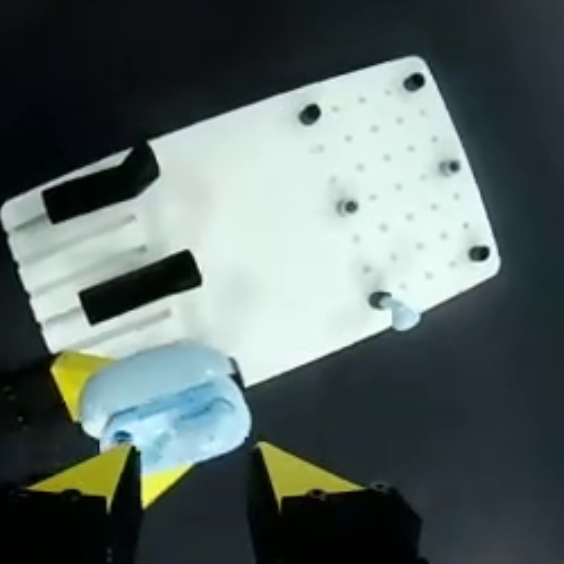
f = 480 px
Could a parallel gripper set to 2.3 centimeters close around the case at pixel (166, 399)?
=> No.
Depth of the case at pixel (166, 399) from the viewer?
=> 5.7 inches.
